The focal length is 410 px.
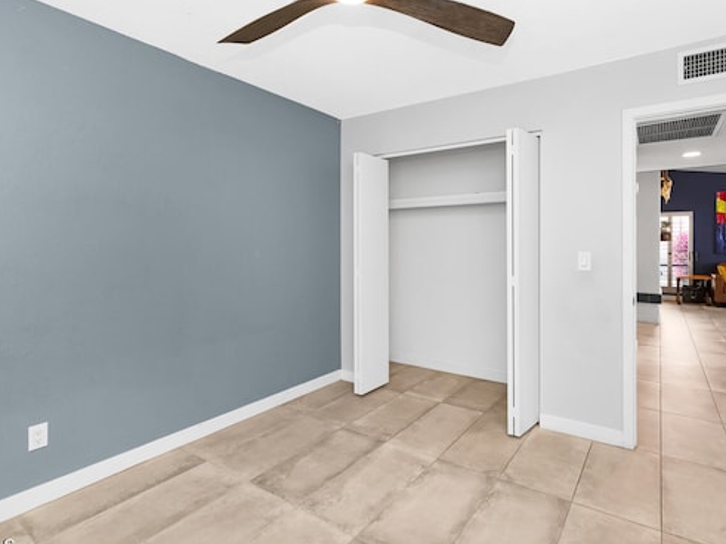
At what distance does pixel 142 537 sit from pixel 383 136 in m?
3.30

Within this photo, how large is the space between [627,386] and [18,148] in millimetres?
3774

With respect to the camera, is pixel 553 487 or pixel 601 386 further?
pixel 601 386

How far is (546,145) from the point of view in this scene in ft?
9.59

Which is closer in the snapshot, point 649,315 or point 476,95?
point 476,95

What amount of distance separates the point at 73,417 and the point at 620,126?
3.72 m

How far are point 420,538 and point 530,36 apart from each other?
277cm

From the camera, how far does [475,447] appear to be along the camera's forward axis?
275 centimetres

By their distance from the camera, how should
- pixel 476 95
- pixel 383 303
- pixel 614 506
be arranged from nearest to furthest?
1. pixel 614 506
2. pixel 476 95
3. pixel 383 303

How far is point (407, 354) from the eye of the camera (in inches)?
181

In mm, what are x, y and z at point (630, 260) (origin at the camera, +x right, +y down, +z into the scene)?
(1769, -76, 2658)

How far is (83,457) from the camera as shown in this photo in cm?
239

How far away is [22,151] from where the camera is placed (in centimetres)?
214

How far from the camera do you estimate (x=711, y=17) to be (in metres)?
2.14

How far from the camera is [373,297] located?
148 inches

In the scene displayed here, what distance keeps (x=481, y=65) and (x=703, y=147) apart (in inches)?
132

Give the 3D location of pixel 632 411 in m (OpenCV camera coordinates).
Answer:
(1.77, 0.92, 2.68)

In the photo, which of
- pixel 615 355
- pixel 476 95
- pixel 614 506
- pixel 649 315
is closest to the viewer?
pixel 614 506

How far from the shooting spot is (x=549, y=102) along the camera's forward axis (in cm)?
291

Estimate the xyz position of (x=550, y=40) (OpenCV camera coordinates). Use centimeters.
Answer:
(115, -142, 244)

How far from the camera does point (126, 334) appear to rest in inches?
100

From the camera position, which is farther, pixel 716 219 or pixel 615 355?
pixel 716 219

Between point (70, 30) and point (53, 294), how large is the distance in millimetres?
1429
